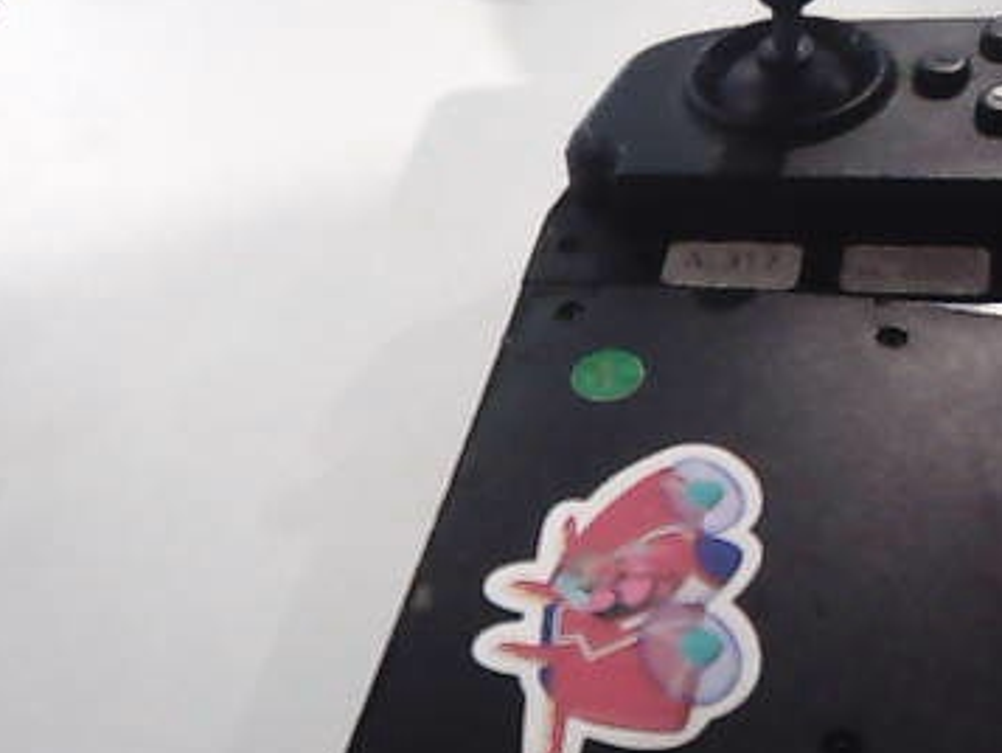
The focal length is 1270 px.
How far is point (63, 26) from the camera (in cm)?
28.8
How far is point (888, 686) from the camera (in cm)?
14.2
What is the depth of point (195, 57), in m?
0.280
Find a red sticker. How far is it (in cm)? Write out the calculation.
Location: (621, 613)
Endpoints: (500, 673), (759, 558)
Apparent size = √((759 − 500)² + (673 − 558)²) = 283 px
Physical size ≈ 3.5 cm
Distance from the camera = focal length × physical size ÷ apparent size = 1270 × 3.5 ÷ 283 = 15.7 cm
